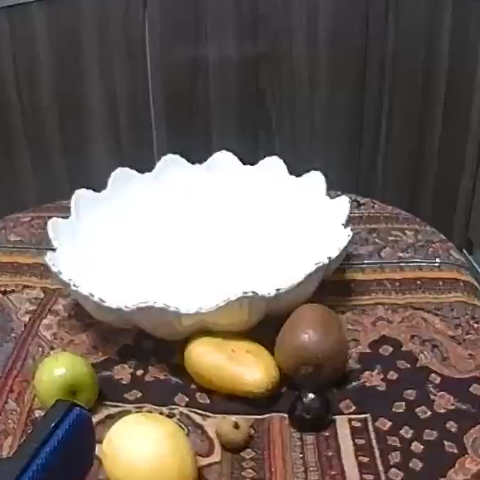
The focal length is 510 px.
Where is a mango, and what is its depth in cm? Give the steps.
Position in the image: (232, 364)
Edges: (182, 361), (280, 372)
Size in the image = √((280 − 182)² + (372 − 361)²) = 99 px
True size ≈ 7.2 cm
Depth = focal length × true size / size in the image = 510 × 7.2 / 99 = 37.1 cm
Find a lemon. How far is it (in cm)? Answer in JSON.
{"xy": [149, 460], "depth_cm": 26.2}
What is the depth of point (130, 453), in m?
0.263
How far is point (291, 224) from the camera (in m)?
0.538
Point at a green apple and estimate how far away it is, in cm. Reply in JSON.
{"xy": [67, 381], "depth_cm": 32.1}
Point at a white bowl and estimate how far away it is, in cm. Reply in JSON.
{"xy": [198, 247], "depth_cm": 53.4}
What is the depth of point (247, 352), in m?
0.363
